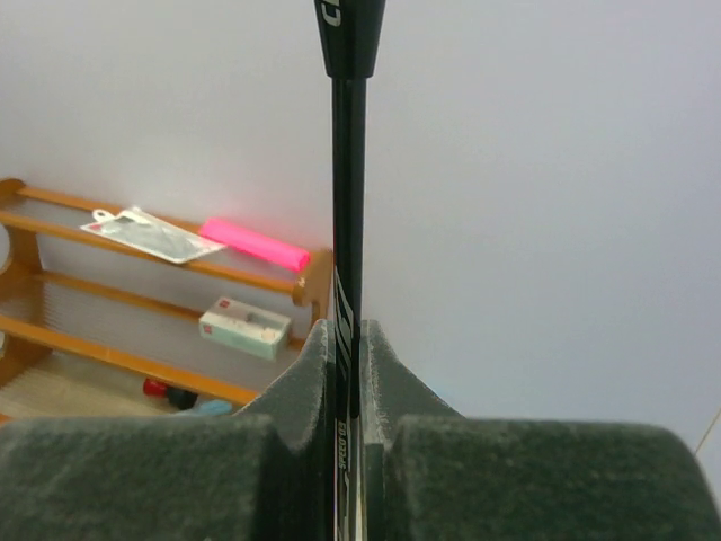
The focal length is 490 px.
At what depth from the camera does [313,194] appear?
0.61m

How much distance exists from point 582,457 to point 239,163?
0.62 meters

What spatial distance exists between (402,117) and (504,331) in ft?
0.95

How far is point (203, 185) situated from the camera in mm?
640

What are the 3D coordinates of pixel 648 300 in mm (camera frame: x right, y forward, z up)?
(327, 556, -34)

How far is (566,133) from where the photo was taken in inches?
20.07

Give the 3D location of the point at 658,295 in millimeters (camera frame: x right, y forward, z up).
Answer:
(335, 551, -29)

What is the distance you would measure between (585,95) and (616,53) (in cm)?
4.4

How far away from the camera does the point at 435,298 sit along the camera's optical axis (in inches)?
24.49

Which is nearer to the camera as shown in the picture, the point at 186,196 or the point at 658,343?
the point at 658,343

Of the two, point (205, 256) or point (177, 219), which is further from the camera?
point (177, 219)

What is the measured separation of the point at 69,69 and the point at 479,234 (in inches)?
22.09

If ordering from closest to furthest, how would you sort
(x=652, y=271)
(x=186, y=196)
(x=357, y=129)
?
(x=357, y=129)
(x=652, y=271)
(x=186, y=196)

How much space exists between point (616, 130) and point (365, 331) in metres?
0.48

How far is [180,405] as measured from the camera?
0.71m

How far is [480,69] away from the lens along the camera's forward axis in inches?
19.94

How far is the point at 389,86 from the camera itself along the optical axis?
53.5cm

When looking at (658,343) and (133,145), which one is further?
(133,145)

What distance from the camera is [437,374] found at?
2.191 feet

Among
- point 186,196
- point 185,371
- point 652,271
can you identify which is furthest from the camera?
point 186,196

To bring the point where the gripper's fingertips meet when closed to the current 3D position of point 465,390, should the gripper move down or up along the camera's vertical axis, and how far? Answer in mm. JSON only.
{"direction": "down", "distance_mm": 146}

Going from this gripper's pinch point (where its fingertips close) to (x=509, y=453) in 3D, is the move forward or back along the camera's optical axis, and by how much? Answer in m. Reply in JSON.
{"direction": "back", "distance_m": 0.117}

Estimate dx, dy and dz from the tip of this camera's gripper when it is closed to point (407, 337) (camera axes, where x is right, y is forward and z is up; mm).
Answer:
(66, 507, -72)

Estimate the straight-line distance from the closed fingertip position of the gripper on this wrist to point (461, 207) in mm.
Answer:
445

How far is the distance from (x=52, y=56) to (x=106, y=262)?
0.28 m

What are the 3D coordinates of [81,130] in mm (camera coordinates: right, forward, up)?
(-378, 656, 190)

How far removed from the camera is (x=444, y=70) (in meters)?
0.52
